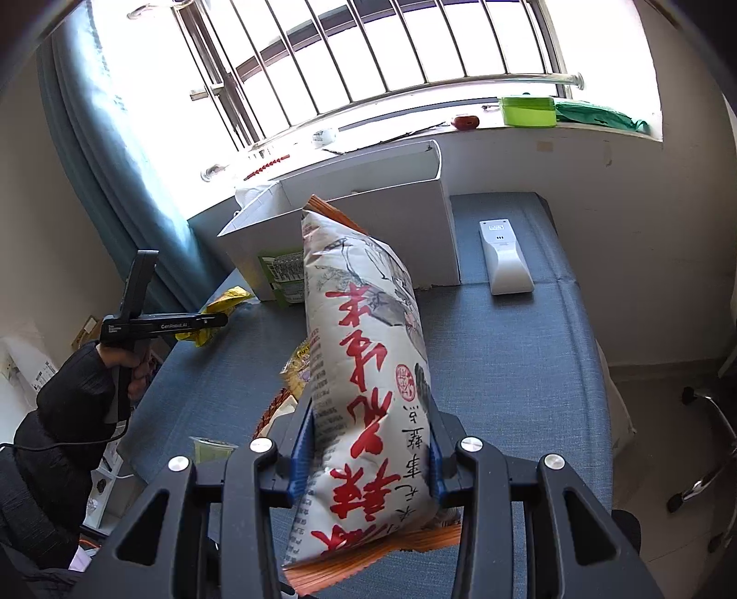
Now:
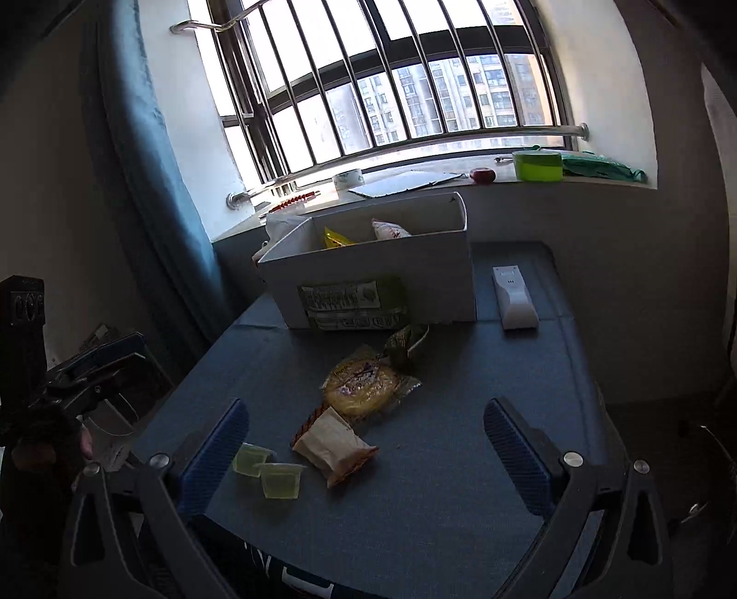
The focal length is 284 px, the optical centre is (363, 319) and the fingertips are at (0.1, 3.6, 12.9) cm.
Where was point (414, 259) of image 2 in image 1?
[382, 215]
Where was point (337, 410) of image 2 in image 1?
[297, 398]
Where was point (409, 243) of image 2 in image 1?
[375, 198]
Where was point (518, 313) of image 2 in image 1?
[509, 274]
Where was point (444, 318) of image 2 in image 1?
[422, 282]
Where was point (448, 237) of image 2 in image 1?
[419, 188]
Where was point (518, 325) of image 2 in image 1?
[509, 290]
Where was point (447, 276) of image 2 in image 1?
[418, 234]
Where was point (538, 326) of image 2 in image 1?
[533, 291]
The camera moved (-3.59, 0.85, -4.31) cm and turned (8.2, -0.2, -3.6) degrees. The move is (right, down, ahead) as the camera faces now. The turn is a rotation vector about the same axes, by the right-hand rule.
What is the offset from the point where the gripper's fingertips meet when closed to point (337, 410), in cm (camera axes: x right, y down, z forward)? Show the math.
In image 1: (297, 398)
Lens distortion: small
With the camera's turn undone = (297, 398) rotated by (-8.2, 0.2, 3.6) degrees = (288, 439)
Parallax in x = 288 − 337 = -49 px
Pixels from centre = 288 − 363 = -75 px
Depth = (focal length × move right − pixels from centre × move ahead) ÷ parallax = (284 × (-3.59) − (-75) × (-4.31)) ÷ (-49) = (-1019.56 − 323.25) ÷ (-49) = -1342.81 ÷ (-49) = 27.4 cm
Right of the camera ≈ -2.6 cm
Down from the camera ≈ 9.1 cm
Offset = (right, down, depth) − fingertips = (-2.6, 9.1, 27.4) − (0.1, 3.6, 12.9) = (-2.7, 5.5, 14.5) cm
Would closing now pinch that exact spot? no
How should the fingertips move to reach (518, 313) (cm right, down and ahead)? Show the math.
In image 1: (509, 274)
Lens distortion: too large to triangulate
Estimated depth ≈ 29.2 cm
Right of the camera ≈ 17.9 cm
Down from the camera ≈ -0.7 cm
Offset = (right, down, depth) − fingertips = (17.9, -0.7, 29.2) − (0.1, 3.6, 12.9) = (17.8, -4.3, 16.3) cm
Would closing now pinch that exact spot? no
